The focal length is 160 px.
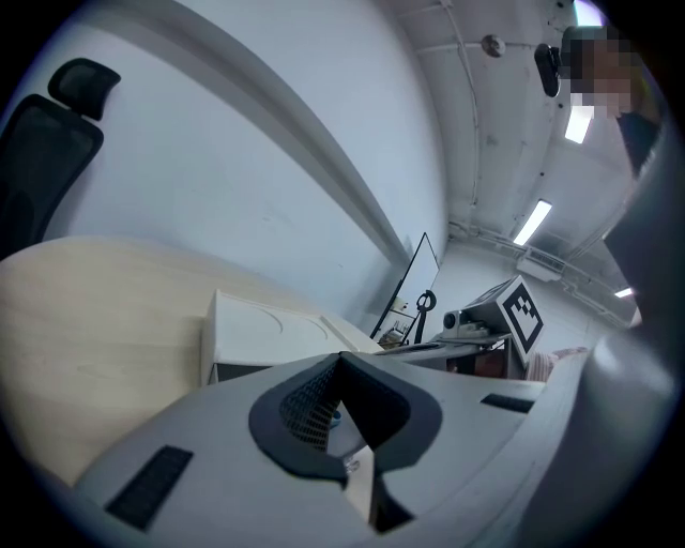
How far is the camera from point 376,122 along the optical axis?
2.466 feet

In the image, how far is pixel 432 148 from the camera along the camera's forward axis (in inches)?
54.81

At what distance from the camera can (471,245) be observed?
3133 mm

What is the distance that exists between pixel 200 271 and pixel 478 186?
337.5 centimetres

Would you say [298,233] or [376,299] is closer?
[298,233]

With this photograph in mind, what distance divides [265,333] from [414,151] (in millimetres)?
1653

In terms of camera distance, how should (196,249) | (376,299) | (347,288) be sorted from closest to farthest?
(196,249) < (347,288) < (376,299)

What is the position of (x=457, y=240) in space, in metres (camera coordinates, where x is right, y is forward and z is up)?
(2.744, 3.298, 0.717)

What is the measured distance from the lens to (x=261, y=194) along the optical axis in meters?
0.653

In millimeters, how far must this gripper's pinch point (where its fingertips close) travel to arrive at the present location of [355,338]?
525

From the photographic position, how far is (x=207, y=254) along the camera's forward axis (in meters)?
0.577

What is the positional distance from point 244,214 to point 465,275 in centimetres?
400.6

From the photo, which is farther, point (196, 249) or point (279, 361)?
point (196, 249)

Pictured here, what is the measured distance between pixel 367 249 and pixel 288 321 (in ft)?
3.945

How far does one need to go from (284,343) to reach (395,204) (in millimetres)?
1267

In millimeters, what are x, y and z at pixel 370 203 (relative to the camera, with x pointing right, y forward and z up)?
(210, 1086, 474)

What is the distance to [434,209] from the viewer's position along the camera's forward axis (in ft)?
6.307

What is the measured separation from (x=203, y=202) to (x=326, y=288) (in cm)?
92.6

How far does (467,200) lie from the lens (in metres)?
2.222

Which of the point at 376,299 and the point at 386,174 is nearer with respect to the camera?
the point at 386,174

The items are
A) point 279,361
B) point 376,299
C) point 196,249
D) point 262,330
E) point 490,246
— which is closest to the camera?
point 279,361

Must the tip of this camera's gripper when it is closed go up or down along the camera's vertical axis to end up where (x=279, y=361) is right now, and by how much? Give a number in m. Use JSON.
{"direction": "down", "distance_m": 0.051}

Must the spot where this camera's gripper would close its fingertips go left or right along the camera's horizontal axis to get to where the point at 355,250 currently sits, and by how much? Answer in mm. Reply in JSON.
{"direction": "right", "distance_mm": 110}

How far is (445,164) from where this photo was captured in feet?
5.990

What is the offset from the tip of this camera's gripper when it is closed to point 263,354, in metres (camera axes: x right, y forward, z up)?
(-0.095, 0.050, -0.042)

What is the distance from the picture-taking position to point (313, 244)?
97.1 centimetres

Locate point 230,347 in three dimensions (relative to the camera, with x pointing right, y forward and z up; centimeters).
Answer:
(-11.5, 13.9, -8.0)
